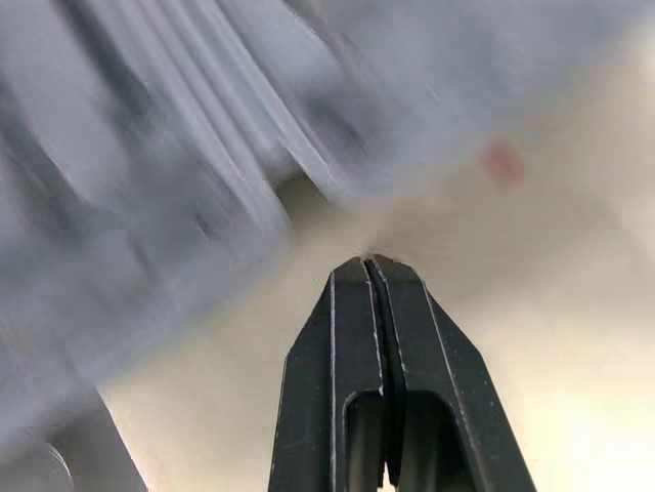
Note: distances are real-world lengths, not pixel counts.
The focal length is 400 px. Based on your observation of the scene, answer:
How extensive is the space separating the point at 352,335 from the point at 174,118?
6.5cm

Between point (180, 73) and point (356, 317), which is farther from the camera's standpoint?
point (180, 73)

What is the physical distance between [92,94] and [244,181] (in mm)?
44

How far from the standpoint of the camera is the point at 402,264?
0.078 m

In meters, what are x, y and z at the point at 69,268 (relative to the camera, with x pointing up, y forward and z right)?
(-0.006, 0.101, -0.065)

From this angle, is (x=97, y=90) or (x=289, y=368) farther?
(x=97, y=90)

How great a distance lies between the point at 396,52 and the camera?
0.089 meters

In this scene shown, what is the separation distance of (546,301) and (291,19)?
8.8 centimetres

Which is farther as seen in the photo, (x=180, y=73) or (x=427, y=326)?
(x=180, y=73)

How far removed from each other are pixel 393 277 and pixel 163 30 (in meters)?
0.076

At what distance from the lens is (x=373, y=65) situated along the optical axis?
0.290 ft

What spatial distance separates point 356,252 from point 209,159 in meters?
0.040

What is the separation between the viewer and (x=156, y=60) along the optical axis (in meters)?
0.091

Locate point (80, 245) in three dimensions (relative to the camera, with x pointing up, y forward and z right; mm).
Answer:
(0, 100, -62)

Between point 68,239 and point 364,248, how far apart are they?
2.94 inches

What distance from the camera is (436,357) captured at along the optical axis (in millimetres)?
61

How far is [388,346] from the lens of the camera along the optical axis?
0.064 metres

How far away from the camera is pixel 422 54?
89 mm

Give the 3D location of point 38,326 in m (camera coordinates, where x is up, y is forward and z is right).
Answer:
(-0.021, 0.102, -0.074)

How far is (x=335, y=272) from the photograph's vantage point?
0.077 meters

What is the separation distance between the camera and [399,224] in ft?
0.313
